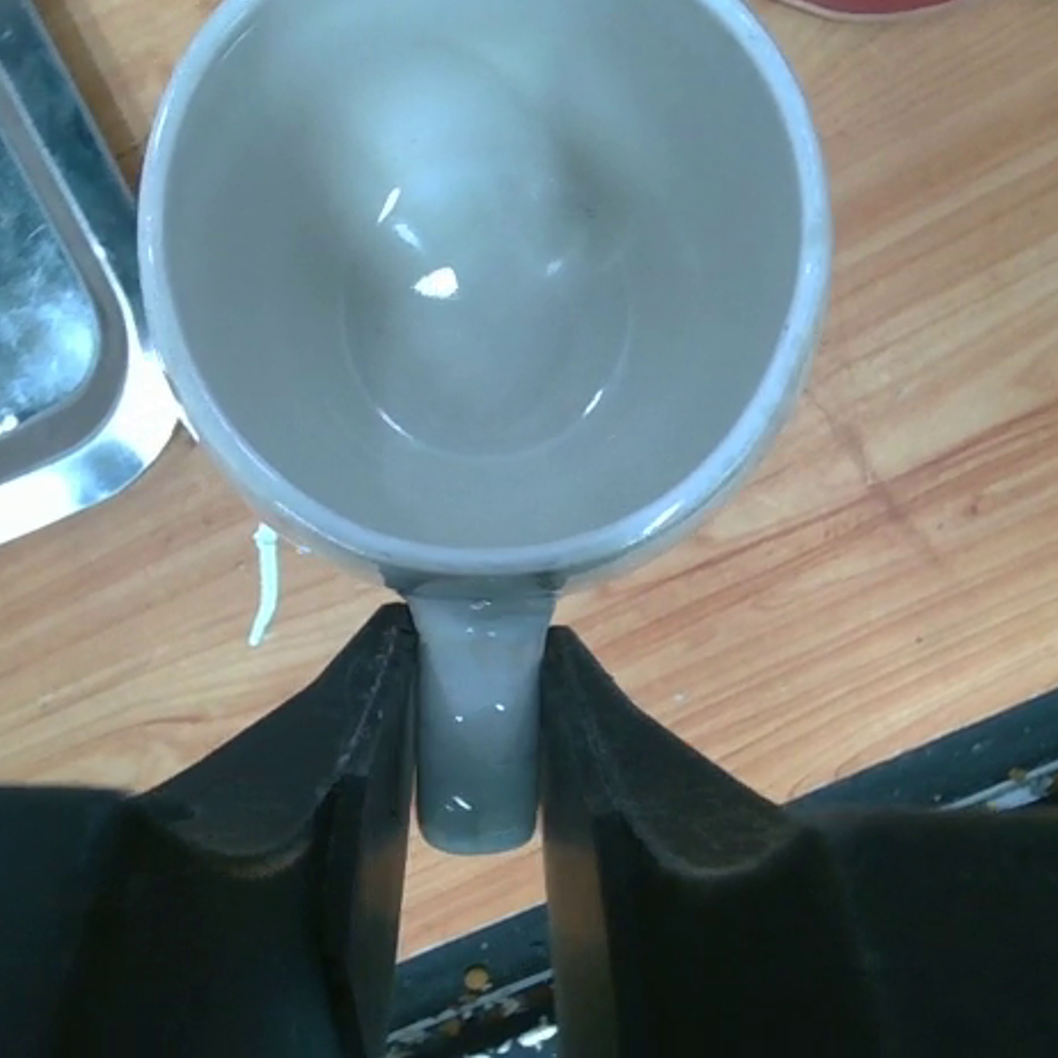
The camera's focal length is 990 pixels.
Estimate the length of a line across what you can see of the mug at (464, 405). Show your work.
Real size: about 6.9 cm
Endpoints: (182, 405), (788, 405)
Size in the image = 788 - 182 = 606 px
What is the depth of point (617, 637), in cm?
22.8
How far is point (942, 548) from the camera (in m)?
0.222
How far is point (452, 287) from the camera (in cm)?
14.6
